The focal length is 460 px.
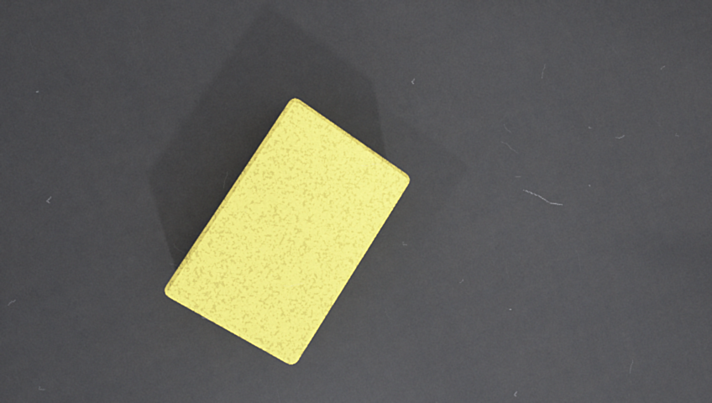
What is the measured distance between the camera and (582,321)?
0.999 feet

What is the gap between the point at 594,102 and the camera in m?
0.302

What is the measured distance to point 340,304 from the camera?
0.270 metres

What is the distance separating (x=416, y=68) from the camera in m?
0.275

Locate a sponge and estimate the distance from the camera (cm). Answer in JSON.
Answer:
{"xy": [289, 233], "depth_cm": 22.5}

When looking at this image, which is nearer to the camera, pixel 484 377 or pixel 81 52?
pixel 81 52

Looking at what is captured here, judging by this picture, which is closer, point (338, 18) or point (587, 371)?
point (338, 18)

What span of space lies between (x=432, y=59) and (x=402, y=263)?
0.404ft

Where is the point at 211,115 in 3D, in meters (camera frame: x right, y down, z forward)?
(-0.078, -0.047, 0.251)

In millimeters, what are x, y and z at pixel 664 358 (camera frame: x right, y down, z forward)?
(212, 108, 319)

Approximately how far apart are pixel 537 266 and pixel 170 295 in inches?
8.58

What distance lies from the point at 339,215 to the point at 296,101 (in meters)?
0.059

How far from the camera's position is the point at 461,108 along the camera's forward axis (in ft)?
0.926

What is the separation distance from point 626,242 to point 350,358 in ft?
0.652

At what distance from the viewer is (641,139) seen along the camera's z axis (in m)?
0.310

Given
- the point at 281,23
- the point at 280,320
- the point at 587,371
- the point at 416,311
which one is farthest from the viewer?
the point at 587,371

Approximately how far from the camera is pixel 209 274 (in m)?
0.218

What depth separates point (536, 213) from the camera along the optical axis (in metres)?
0.295
